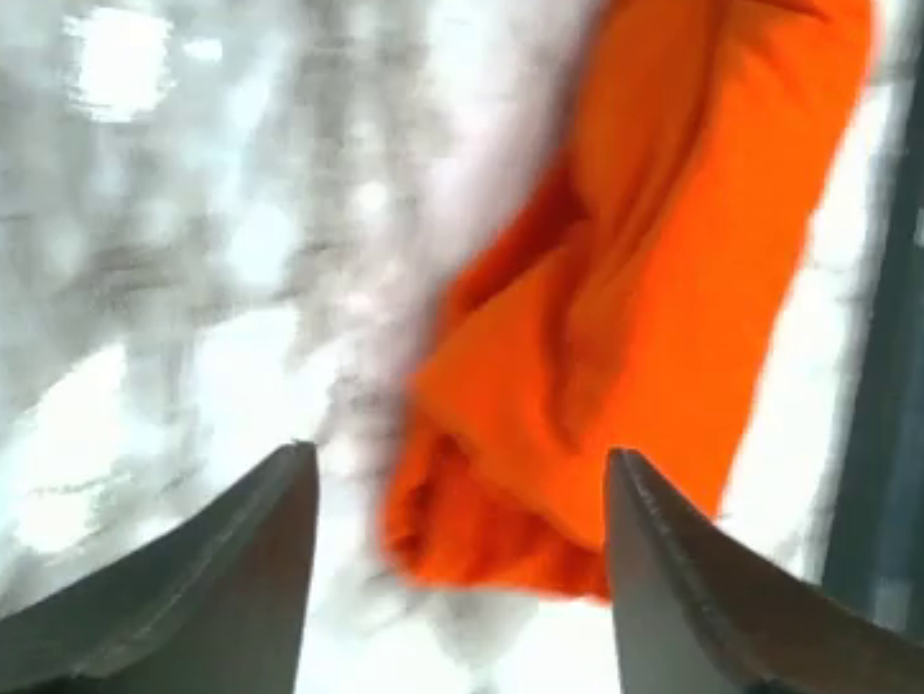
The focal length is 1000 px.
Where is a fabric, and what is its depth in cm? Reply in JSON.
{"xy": [613, 320], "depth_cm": 22.7}
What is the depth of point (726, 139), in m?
0.239
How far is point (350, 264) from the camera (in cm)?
23.4
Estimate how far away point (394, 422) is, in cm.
24.9
